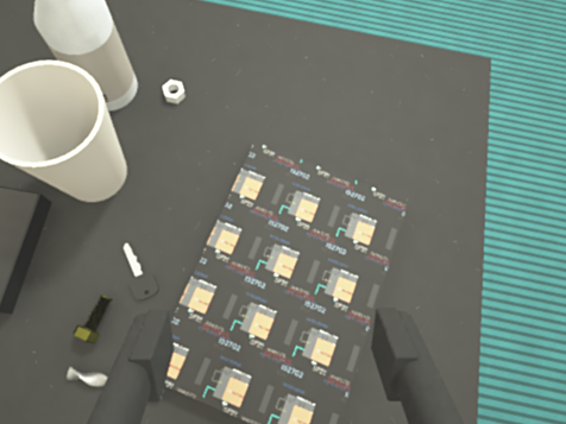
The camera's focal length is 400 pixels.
Q: Tell me how far into the scene the book located at column 285, row 297 sits, measured from the camera. A rough figure will do. Don't use digits.
A: thirty-four centimetres
Q: Are the camera and the key located at column 140, row 278 separated by more than 50 centimetres?
A: nope
Q: farther from camera: the cup located at column 52, row 127 or the spot at column 472, row 2?
A: the spot at column 472, row 2
